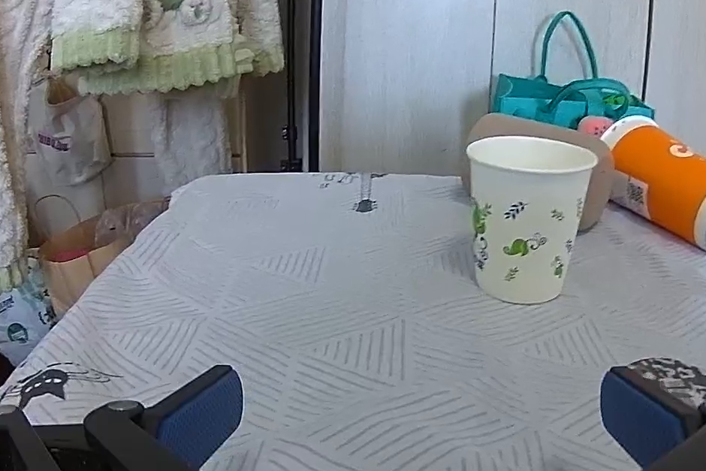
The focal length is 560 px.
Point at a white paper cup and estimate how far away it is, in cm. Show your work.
Pixel: (527, 184)
Opposite edges: (474, 205), (576, 233)
Apparent size = √((576 − 474)² + (233 − 205)²) = 106 px
Real size ≈ 5.5 cm
Distance from the camera = focal length × real size / apparent size = 560 × 5.5 / 106 = 29.1 cm
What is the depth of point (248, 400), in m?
0.206
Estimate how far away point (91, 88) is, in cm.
66.4
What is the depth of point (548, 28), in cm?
99.4
